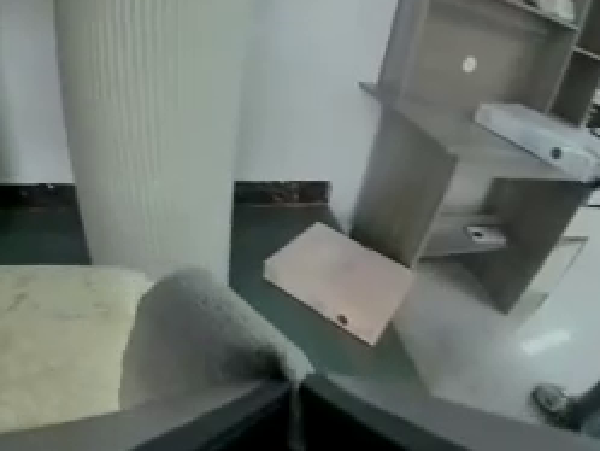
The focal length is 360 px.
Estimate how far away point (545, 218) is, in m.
1.213
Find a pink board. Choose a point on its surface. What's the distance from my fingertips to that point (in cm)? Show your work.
Where the fingertips would meet: pixel (270, 362), depth ≈ 10.7 cm
Pink board: pixel (338, 276), depth ≈ 92.7 cm
Forward = object depth − fingertip depth = 92.7 − 10.7 = 82.0 cm
Right of the fingertips ≈ 12.5 cm
Down from the fingertips ≈ 16.7 cm
Straight-line distance = √(forward² + right² + down²) = √(82.0² + 12.5² + 16.7²) = 84.6 cm
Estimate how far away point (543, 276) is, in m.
1.273
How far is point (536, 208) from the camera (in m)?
1.255
